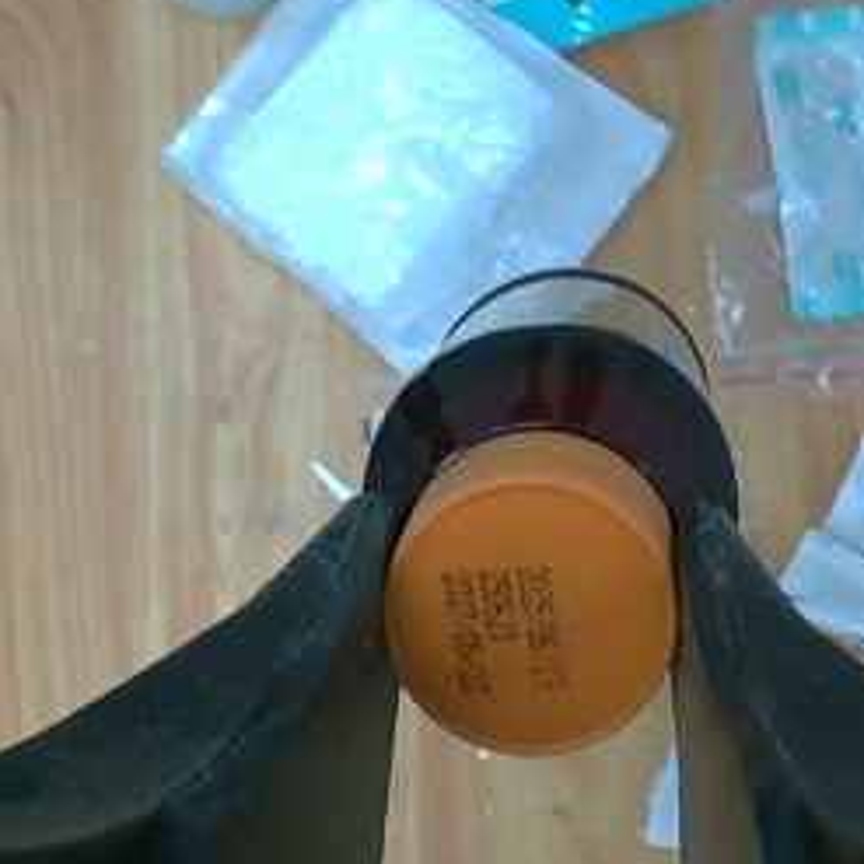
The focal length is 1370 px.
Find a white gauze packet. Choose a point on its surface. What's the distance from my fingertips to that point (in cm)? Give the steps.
Where the fingertips would meet: pixel (539, 537), depth ≈ 14.9 cm
White gauze packet: pixel (393, 141), depth ≈ 36.4 cm
Forward = object depth − fingertip depth = 36.4 − 14.9 = 21.5 cm
Right of the fingertips ≈ -4.8 cm
Down from the fingertips ≈ -7.7 cm
Total distance = √(forward² + right² + down²) = √(21.5² + (-4.8)² + (-7.7)²) = 23.3 cm
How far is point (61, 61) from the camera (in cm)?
38.0
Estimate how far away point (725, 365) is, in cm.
37.1
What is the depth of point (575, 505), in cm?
12.5
